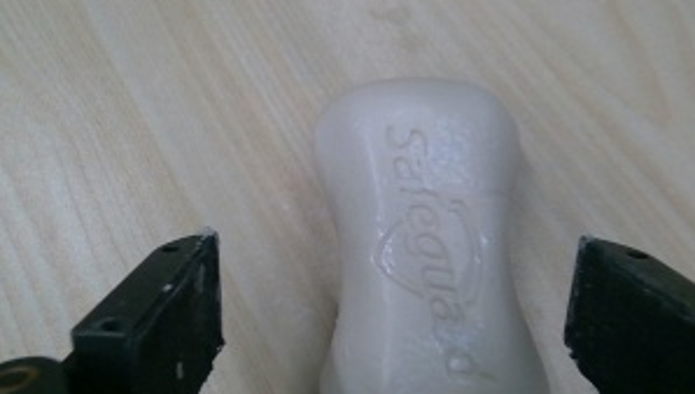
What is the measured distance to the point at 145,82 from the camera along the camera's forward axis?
151 millimetres

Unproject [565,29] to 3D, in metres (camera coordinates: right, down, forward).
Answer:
(0.067, -0.052, 0.160)

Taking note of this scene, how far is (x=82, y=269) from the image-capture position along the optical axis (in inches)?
5.35

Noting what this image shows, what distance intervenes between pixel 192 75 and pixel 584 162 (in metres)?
0.118

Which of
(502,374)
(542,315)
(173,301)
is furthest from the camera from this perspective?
(542,315)

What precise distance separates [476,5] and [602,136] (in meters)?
0.055

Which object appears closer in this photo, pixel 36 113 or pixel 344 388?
pixel 344 388

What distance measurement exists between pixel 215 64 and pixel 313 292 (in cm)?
7.4

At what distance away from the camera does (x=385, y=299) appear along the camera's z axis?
0.107m

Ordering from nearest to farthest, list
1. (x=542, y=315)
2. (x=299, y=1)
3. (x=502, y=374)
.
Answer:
(x=502, y=374) → (x=542, y=315) → (x=299, y=1)

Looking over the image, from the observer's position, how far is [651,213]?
145 millimetres

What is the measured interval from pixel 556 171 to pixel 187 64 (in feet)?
0.370

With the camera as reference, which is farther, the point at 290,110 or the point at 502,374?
the point at 290,110

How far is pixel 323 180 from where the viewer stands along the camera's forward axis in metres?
0.125

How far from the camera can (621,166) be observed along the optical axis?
0.488 feet

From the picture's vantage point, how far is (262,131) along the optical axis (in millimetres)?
148

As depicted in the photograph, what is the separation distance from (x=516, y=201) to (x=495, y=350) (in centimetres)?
5.5

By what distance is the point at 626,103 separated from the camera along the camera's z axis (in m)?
0.154

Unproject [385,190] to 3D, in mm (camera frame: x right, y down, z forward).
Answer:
(9, -1, 113)

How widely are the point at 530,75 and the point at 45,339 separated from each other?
156 mm

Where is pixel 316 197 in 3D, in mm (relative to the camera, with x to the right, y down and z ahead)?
(-9, 0, 144)

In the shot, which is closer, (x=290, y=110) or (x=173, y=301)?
(x=173, y=301)

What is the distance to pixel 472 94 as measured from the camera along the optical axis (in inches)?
4.89
